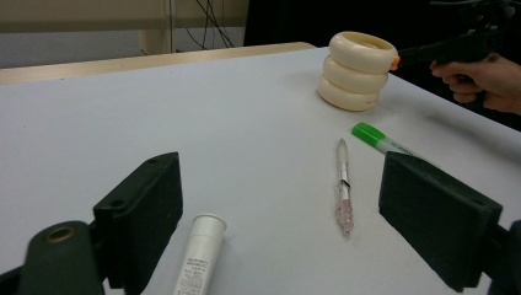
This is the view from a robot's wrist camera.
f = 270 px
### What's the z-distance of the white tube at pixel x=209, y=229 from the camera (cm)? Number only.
19.3

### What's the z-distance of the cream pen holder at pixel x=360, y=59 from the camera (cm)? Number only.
36.7

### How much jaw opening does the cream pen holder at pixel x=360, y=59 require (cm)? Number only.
9.7

